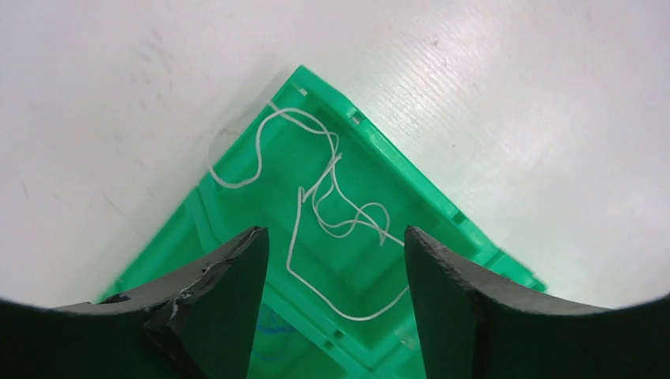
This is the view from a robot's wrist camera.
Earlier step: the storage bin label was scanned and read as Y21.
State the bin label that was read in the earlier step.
Y21

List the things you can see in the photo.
Green divided tray, white string, black gripper fingers, pale surface, partly hidden blue item

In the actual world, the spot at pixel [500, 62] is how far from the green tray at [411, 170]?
about 13.4 centimeters

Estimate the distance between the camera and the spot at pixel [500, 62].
about 27.0 centimeters

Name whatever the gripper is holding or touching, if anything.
Nothing clearly held

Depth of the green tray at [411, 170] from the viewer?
about 21.5 centimeters

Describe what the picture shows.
Two black gripper fingers reach over a green divided tray with a loose, tangled white string in it, on a pale surface.

